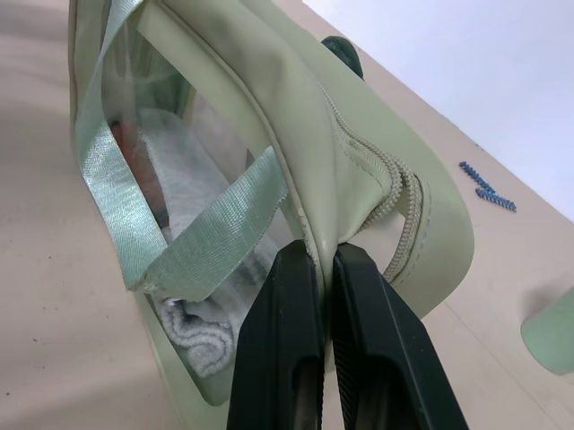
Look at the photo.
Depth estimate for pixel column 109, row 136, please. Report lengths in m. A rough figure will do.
It's roughly 0.19 m from the lens.

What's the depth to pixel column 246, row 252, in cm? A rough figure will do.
The depth is 11 cm.

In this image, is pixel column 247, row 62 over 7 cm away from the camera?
yes

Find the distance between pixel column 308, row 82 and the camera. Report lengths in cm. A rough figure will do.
10 cm or so.

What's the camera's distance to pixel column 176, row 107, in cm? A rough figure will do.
Depth: 22 cm.

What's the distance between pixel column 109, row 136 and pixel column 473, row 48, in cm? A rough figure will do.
Looks like 62 cm.

